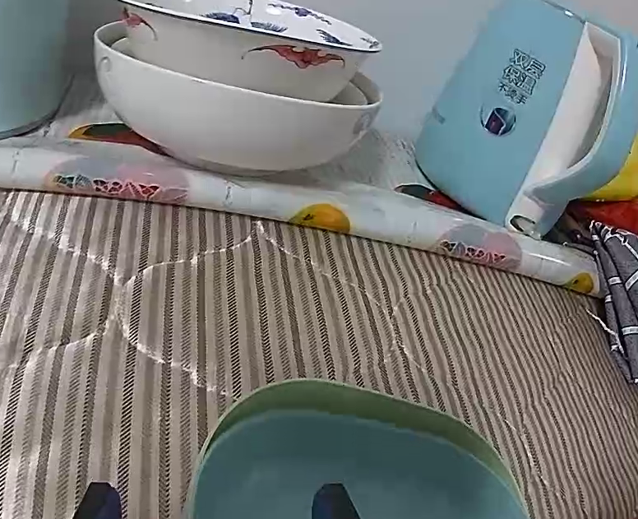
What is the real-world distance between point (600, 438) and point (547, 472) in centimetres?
7.6

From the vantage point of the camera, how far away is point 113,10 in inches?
14.45

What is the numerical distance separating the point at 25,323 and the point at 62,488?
0.270 feet

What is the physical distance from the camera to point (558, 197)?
364 millimetres

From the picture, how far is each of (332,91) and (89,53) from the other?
0.748 ft

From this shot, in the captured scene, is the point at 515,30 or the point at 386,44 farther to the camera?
the point at 386,44

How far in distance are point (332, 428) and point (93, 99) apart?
316mm

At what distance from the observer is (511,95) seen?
1.198 feet

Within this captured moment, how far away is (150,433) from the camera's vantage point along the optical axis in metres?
0.186

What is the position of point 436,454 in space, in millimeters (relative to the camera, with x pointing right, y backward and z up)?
(53, -201, -80)

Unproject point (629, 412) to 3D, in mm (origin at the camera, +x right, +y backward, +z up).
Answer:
(252, -334, -101)

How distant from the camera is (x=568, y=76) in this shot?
0.338 meters

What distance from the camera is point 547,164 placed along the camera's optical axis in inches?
14.30

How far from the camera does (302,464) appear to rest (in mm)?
185

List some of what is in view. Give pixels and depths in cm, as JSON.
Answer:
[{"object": "fruit-patterned sheet", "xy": [192, 183], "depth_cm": 28.3}, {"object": "blue kettle", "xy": [538, 118], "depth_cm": 35.9}]

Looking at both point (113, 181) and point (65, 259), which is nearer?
point (65, 259)

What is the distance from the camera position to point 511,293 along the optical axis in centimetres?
36.9

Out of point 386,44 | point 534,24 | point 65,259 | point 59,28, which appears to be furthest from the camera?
point 386,44
